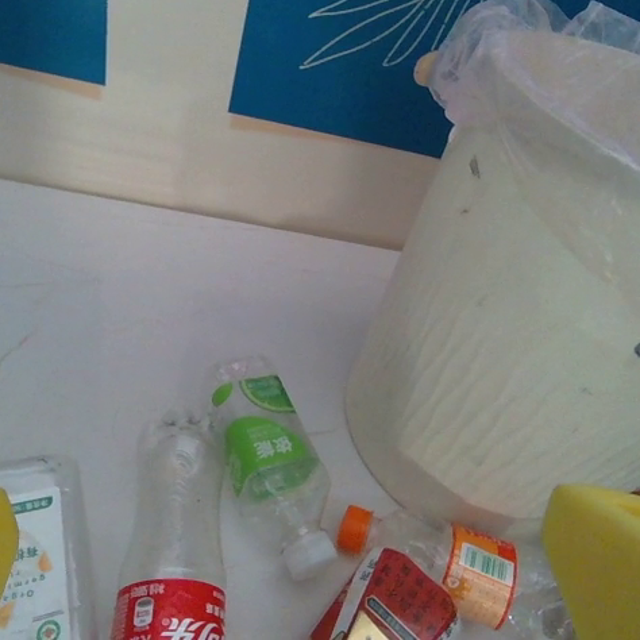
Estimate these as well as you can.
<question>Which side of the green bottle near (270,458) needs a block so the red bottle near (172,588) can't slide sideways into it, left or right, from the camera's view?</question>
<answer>Left</answer>
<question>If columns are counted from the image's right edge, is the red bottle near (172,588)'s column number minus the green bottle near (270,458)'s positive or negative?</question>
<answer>Positive</answer>
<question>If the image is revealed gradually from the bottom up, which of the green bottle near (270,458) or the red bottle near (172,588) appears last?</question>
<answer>The green bottle</answer>
